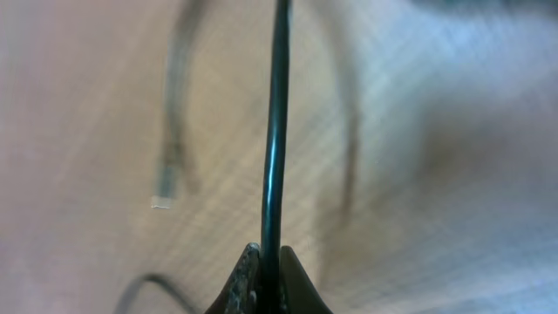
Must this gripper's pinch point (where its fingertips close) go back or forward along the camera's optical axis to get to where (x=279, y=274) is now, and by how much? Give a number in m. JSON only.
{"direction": "back", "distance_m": 0.020}

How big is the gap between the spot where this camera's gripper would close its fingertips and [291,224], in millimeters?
59

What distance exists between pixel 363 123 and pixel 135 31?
0.580 feet

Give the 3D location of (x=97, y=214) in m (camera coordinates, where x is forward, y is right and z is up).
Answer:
(0.264, -0.169, -0.055)

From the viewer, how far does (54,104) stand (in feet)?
0.93

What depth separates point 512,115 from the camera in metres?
0.10

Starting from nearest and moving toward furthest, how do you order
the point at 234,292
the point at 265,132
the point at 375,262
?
the point at 234,292 < the point at 375,262 < the point at 265,132

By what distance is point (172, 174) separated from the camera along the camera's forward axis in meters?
0.20

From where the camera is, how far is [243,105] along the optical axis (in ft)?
0.53

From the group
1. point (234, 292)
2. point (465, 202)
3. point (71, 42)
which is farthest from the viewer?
point (71, 42)

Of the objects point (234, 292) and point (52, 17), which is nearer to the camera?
point (234, 292)

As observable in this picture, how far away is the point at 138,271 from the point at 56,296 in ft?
0.64

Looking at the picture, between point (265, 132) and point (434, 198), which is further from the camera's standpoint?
point (265, 132)

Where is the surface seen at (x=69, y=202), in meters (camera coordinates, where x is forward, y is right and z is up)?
(0.292, -0.216, -0.049)

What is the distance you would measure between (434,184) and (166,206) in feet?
0.57

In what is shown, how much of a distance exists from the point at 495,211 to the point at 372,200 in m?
0.04

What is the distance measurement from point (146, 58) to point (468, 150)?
0.664 ft

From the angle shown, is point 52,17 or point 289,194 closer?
point 289,194

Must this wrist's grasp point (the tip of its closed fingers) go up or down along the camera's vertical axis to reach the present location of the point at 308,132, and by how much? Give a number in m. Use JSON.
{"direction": "up", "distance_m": 0.046}

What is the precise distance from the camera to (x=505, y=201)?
0.10 meters

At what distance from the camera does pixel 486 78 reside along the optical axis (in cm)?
10.3

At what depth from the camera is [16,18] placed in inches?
11.81

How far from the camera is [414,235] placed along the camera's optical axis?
12.2 cm

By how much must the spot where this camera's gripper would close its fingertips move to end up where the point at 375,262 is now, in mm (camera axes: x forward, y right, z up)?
(37, 47, -16)

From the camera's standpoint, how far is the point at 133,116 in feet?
0.71

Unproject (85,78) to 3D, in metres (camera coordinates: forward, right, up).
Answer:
(0.246, -0.168, 0.068)

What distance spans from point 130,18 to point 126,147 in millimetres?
97
